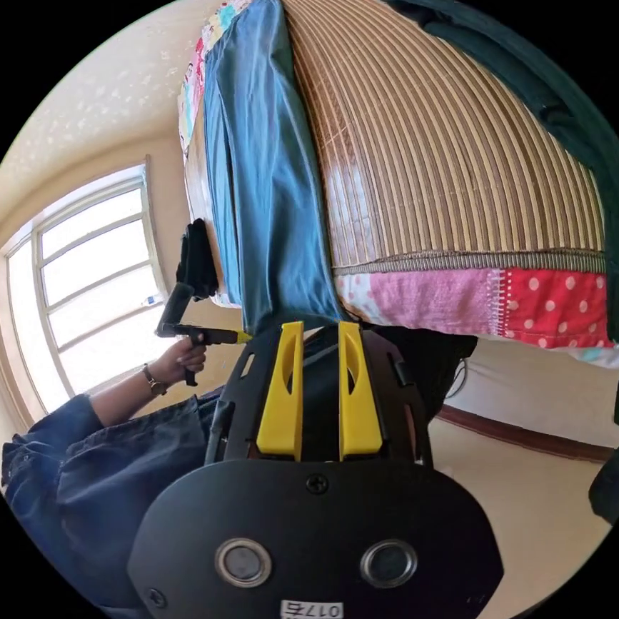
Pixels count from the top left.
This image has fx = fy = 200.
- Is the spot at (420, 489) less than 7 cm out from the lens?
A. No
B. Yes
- B.
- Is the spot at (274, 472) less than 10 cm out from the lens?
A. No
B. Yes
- B.
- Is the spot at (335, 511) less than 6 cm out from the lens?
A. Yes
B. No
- A.
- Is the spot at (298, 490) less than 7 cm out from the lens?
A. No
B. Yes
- B.
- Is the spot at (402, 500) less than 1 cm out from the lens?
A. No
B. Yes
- A.
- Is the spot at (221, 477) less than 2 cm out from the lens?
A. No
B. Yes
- A.
